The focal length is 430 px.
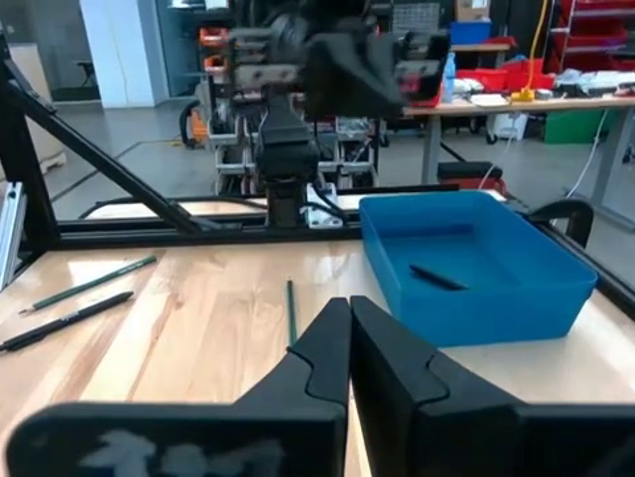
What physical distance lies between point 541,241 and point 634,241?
97.70 inches

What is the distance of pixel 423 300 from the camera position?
0.38 m

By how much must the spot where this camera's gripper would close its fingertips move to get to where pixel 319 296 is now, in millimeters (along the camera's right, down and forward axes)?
(-6, 48, 388)

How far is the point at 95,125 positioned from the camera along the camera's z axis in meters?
4.87

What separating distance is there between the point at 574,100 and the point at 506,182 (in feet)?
3.48

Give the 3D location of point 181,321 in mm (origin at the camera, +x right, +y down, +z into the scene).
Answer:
(-146, 89, 455)

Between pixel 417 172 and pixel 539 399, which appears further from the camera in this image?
pixel 417 172

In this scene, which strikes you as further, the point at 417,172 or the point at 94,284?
the point at 417,172

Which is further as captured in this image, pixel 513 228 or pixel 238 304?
pixel 513 228

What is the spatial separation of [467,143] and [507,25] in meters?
1.06

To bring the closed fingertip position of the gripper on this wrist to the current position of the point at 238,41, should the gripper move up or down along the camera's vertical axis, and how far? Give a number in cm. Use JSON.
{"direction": "up", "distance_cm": 15.6}

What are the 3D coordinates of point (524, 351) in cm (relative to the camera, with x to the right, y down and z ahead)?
(19.5, 10.7, 40.7)

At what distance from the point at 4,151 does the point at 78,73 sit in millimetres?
5358

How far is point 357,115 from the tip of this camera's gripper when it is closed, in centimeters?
23.2

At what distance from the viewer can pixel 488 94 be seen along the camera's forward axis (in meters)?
2.27

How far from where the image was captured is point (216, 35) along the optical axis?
2013mm

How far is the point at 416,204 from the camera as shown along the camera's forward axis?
1.989 ft

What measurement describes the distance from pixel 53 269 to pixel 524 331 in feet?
1.88

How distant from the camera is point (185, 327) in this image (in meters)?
0.45

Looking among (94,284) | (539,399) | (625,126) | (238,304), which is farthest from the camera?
(625,126)

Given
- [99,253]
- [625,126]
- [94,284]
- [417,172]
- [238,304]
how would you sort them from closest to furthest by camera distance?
1. [238,304]
2. [94,284]
3. [99,253]
4. [625,126]
5. [417,172]

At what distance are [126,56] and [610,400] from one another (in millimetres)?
5585

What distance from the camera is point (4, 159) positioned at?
553 millimetres

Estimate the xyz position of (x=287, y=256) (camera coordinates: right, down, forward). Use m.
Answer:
(-0.041, 0.024, 0.585)

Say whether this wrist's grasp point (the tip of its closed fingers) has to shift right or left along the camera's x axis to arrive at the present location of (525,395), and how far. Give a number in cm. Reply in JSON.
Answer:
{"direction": "right", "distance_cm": 16.6}

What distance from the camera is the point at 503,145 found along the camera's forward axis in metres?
4.10

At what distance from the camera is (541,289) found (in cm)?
38.5
